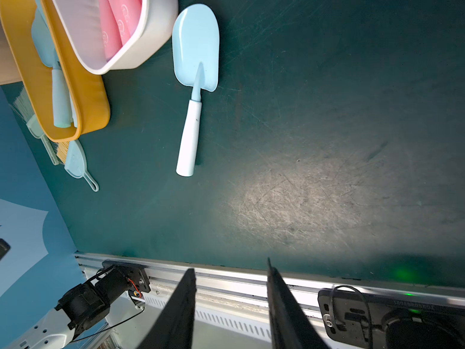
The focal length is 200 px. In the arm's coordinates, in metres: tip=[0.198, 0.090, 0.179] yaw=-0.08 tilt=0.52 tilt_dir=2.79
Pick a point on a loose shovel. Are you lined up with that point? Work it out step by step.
Loose shovel: pixel (196, 78)
Going straight down, the gripper lands at: (299, 173)
Error right in the picture ≈ -0.137 m
Error up in the picture ≈ 0.100 m
Picture right, in the arm's axes = (cos(yaw), sin(yaw)) = (cos(-0.08), sin(-0.08)) = (0.997, -0.080)
Picture up, in the arm's axes = (-sin(yaw), cos(yaw)) = (0.080, 0.997)
Move = error right * picture right + error up * picture up = -0.137 * (0.997, -0.080) + 0.100 * (0.080, 0.997) = (-0.129, 0.111) m
Target = tip + move = (0.198, 0.090) + (-0.129, 0.111) = (0.069, 0.201) m
Length of the move = sqrt((-0.129)^2 + 0.111^2) = 0.170 m
Lined up (within 0.02 m)? 0.170 >= 0.02, so no
